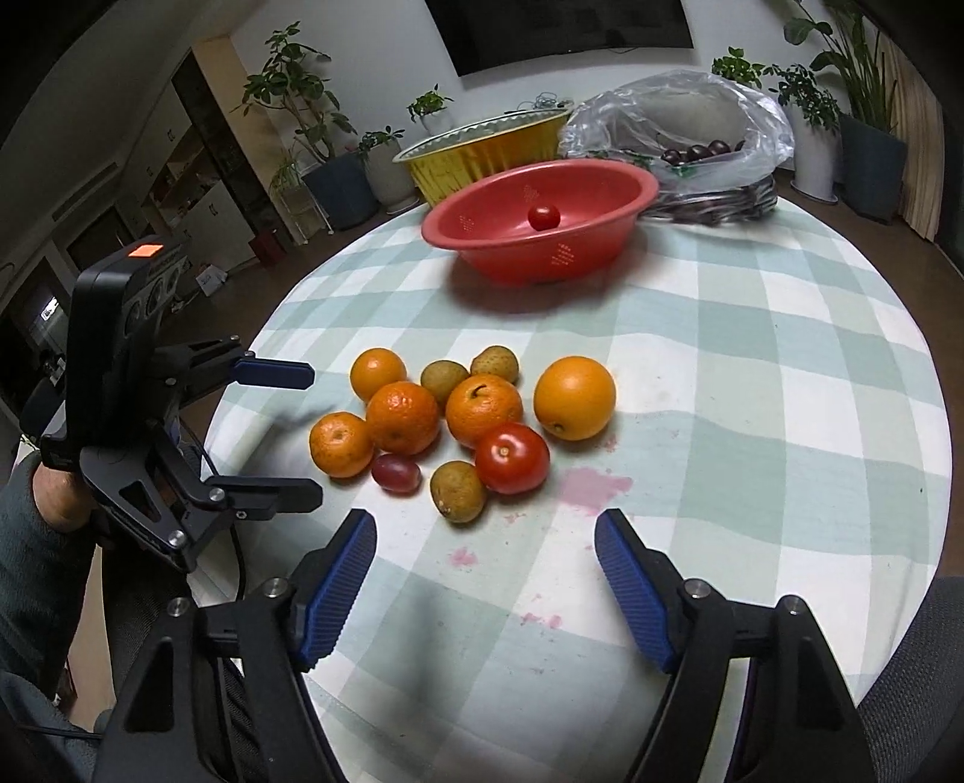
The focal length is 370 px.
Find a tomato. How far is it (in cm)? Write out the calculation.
Pixel: (513, 458)
Edges: (476, 471), (548, 447)
Apparent span = sqrt((548 - 476)^2 + (471 - 447)^2) = 76 px
Real span: about 3.1 cm
Depth = focal length * real span / apparent span = 370 * 3.1 / 76 = 15.1 cm
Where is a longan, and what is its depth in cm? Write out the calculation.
Pixel: (457, 491)
Edges: (443, 464), (473, 521)
Apparent span = sqrt((473 - 443)^2 + (521 - 464)^2) = 64 px
Real span: about 2.8 cm
Depth = focal length * real span / apparent span = 370 * 2.8 / 64 = 16.2 cm
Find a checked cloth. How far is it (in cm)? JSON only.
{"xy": [754, 392], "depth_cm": 15.5}
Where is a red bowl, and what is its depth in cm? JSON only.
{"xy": [543, 265], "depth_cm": 23.2}
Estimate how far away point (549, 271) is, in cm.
23.9
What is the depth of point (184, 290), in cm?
354.1
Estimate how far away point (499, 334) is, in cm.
24.0
